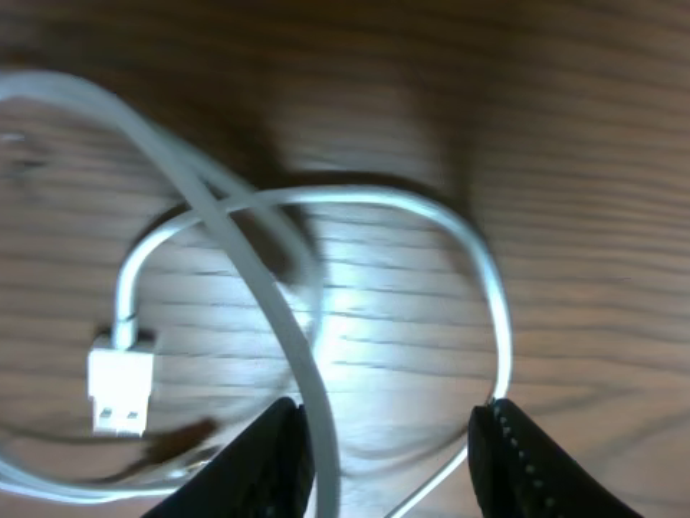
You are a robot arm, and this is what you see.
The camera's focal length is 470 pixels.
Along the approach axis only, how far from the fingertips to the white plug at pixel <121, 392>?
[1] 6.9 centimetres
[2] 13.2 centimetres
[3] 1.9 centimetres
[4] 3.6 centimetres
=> 3
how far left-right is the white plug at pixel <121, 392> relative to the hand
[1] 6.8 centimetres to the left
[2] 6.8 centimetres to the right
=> 1
